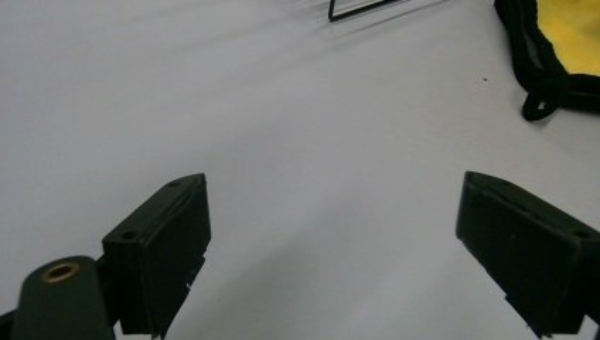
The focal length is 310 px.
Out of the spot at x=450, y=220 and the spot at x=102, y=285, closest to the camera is the spot at x=102, y=285.
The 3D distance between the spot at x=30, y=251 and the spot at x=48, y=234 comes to 0.01 m.
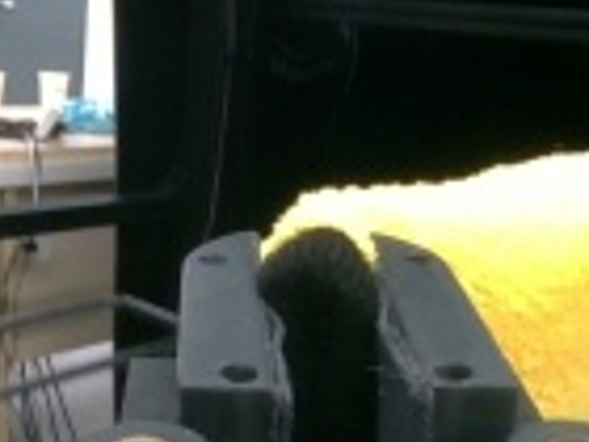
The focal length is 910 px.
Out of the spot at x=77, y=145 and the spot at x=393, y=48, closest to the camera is the spot at x=393, y=48.
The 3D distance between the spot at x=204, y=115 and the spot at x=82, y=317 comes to 0.53 m.
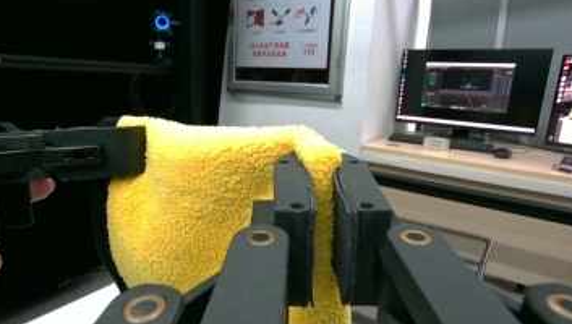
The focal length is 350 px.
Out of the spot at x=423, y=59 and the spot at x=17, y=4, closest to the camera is the spot at x=17, y=4.
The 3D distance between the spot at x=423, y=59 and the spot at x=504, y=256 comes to 0.94 m.
